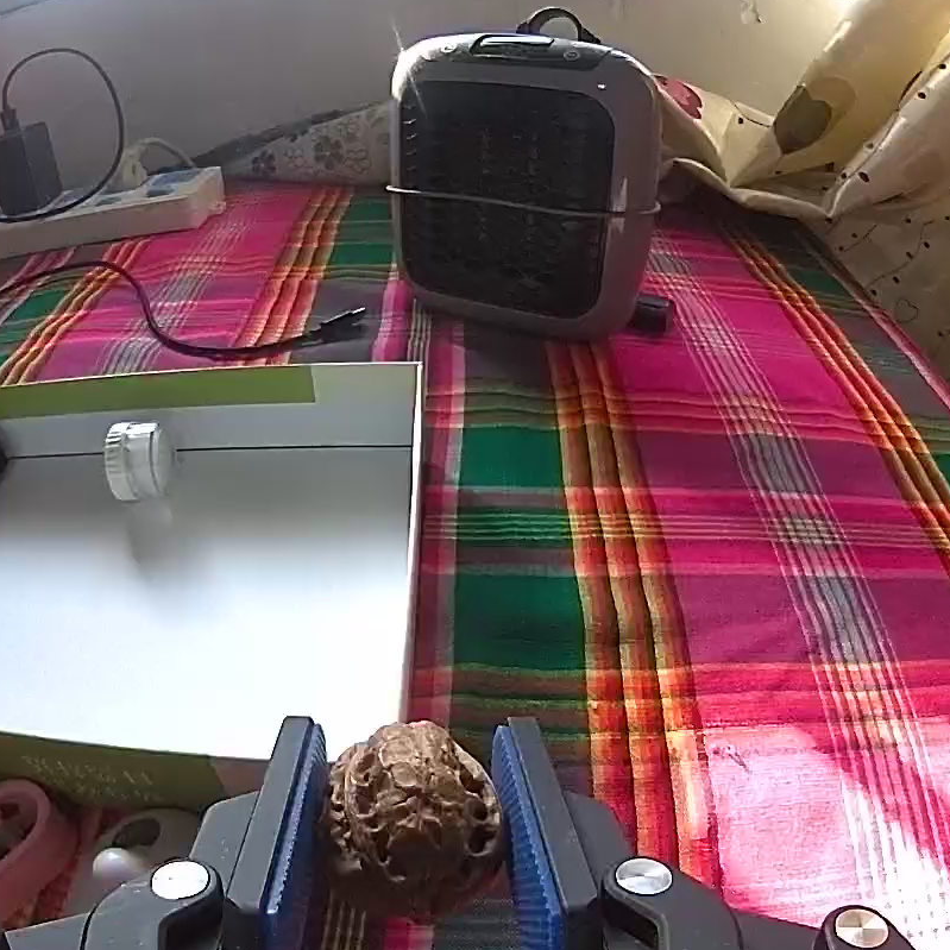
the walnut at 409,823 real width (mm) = 26
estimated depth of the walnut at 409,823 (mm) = 97
